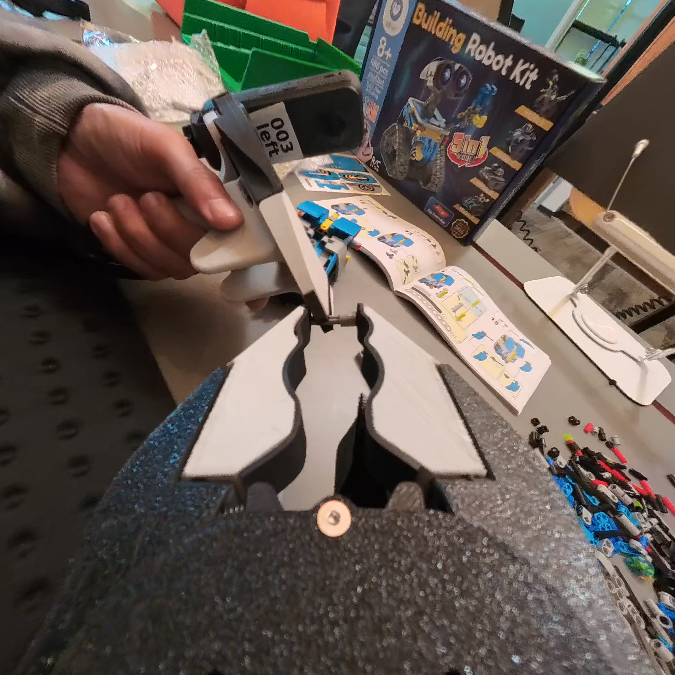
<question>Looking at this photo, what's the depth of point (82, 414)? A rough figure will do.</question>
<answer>15 cm</answer>
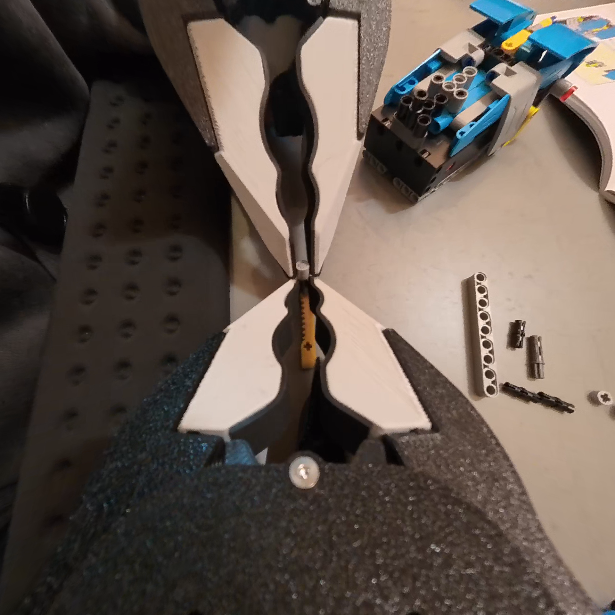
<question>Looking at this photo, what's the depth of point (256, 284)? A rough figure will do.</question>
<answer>16 cm</answer>
